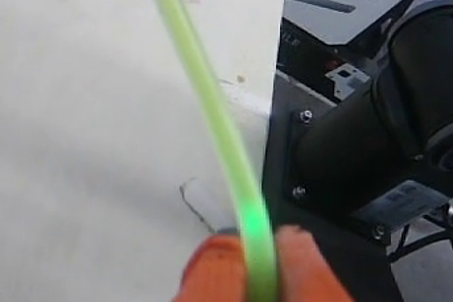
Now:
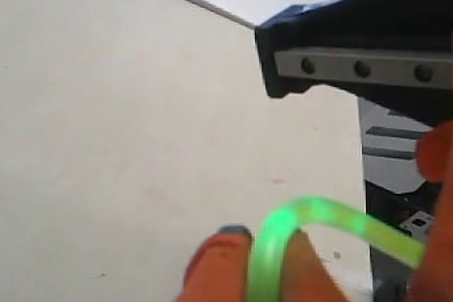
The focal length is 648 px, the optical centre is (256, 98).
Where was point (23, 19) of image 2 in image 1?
out of view
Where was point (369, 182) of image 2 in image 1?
[302, 30]
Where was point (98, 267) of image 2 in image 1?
out of view
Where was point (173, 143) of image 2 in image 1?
out of view
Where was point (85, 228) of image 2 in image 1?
out of view
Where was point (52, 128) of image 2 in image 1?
out of view
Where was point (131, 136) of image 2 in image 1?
out of view
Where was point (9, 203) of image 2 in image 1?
out of view
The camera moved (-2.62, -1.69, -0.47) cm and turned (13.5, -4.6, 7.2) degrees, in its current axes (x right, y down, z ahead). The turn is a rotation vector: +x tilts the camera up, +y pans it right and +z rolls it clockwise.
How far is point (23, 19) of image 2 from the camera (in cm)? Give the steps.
Same point in image 1: out of view, so can't triangulate
Depth by eye ≈ 50.6 cm
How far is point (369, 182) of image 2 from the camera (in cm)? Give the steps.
Same point in image 1: (302, 30)
Lens distortion: small
Without the rotation = (302, 30) rotated by (-13.5, 4.6, -7.2) degrees = (356, 175)
Disparity in x = 356 - 369 = -13 px
Pixels from centre = 356 - 256 = 100 px
Depth = (focal length · move right - pixels from centre · move ahead) / disparity = (648 · (-2.62) - 100 · (-0.47)) / (-13) = (-1697.76 - (-47)) / (-13) = -1650.76 / (-13) = 127.0 cm
